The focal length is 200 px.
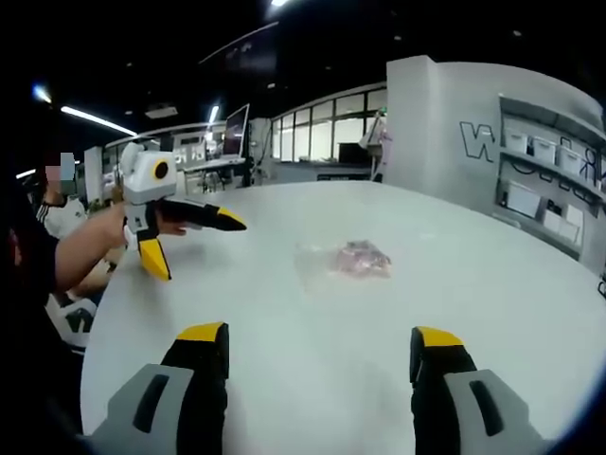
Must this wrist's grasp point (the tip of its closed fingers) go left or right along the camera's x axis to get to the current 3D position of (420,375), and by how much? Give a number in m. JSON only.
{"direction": "right", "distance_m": 0.034}

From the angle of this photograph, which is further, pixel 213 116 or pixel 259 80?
pixel 213 116

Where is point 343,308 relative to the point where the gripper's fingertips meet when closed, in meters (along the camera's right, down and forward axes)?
(0.020, 0.023, 0.080)

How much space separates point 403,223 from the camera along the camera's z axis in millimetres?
497

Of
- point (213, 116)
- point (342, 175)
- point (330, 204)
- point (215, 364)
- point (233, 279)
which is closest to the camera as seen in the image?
point (215, 364)

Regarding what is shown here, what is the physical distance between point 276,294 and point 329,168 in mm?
2690

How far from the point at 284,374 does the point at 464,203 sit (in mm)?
2541

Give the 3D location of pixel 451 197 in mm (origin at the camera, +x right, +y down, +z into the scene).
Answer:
(1649, -469, 1984)

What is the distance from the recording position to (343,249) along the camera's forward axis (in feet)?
1.005

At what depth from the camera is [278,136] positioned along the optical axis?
17.166 ft

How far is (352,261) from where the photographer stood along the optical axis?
28.2 centimetres

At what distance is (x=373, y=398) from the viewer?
4.26 inches

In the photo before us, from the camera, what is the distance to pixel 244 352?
146 millimetres

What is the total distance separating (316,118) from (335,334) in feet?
16.520

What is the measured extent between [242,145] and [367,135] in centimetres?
229.7

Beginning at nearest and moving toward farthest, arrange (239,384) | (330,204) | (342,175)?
1. (239,384)
2. (330,204)
3. (342,175)

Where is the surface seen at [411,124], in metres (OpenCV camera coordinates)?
(1.269, -1.471, 2.113)

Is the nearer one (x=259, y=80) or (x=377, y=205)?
(x=377, y=205)

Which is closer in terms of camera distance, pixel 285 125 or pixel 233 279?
pixel 233 279

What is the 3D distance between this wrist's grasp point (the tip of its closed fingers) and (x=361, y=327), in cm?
7.3

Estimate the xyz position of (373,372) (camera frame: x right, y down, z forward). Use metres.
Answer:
(0.048, 0.111, 0.132)

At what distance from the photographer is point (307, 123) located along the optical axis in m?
4.564

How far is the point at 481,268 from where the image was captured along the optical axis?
0.276 m

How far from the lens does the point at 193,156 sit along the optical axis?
466.0cm

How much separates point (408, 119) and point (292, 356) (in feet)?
9.421

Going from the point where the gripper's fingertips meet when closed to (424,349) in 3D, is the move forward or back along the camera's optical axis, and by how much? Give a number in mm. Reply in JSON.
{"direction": "back", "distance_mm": 57}

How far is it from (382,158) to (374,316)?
9.137 ft
